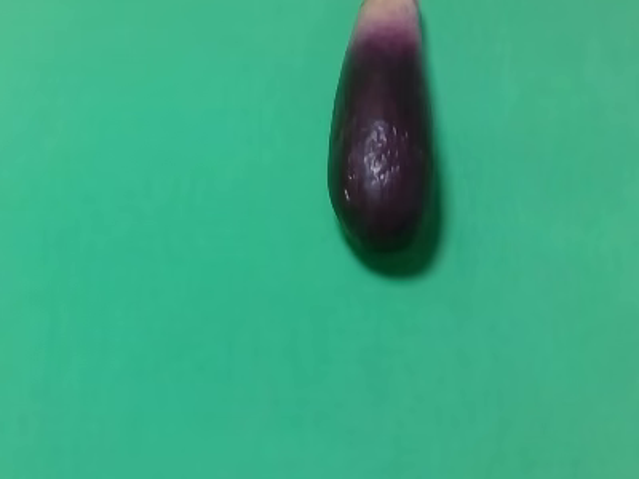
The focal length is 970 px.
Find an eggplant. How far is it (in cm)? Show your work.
Location: (382, 152)
Edge pixels: (334, 110), (428, 110)
Size in pixels = 428 - 334 = 94 px
Physical size ~ 3.9 cm
Distance from the camera = focal length * physical size / size in pixels = 970 * 3.9 / 94 = 40.2 cm
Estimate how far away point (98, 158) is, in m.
0.440
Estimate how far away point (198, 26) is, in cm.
48.2
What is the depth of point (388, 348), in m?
0.386
